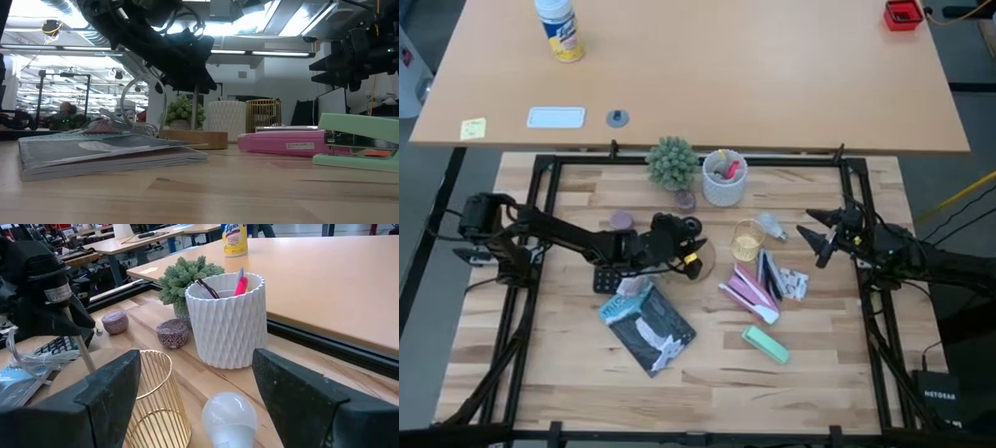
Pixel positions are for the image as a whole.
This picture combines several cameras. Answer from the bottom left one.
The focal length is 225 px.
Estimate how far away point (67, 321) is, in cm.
29.2
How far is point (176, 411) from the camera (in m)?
0.23
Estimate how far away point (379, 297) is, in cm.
41.9
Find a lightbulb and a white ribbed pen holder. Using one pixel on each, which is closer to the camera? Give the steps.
Lightbulb: at (230, 420), depth ≈ 21.9 cm
White ribbed pen holder: at (226, 321), depth ≈ 30.2 cm
Depths: 21.9 < 30.2
Closer to the camera: lightbulb
